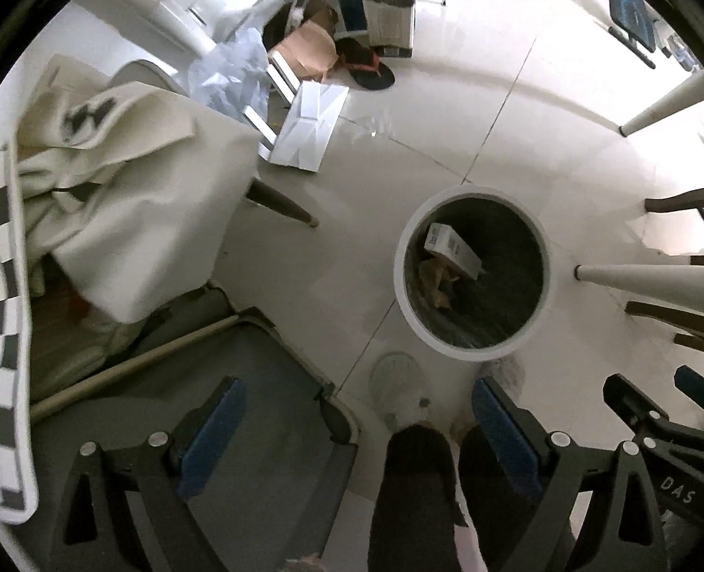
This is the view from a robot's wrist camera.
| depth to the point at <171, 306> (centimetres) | 45.7 |
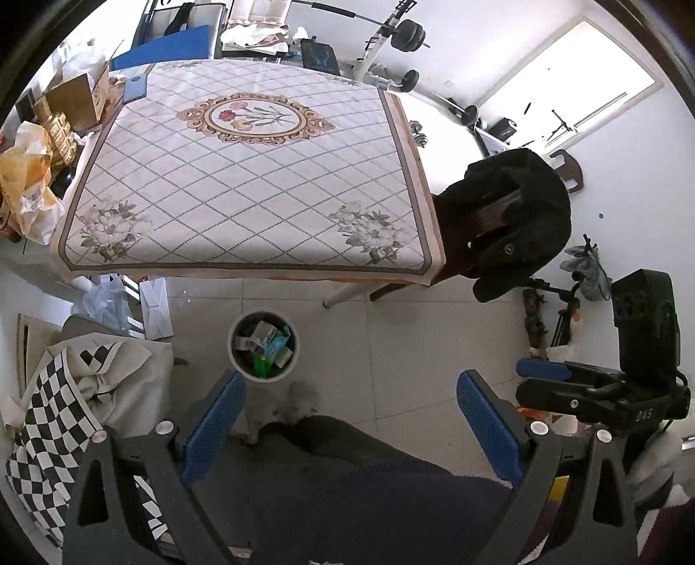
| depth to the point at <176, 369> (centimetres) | 89.8 |
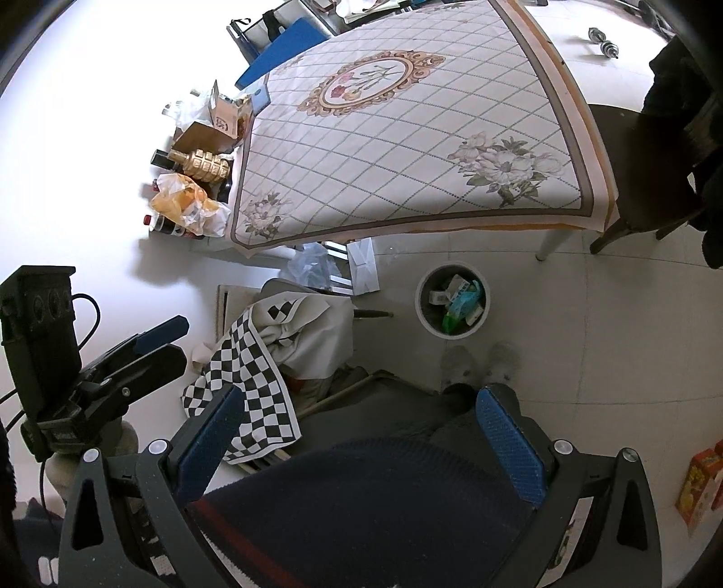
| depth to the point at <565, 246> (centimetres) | 85.5 |
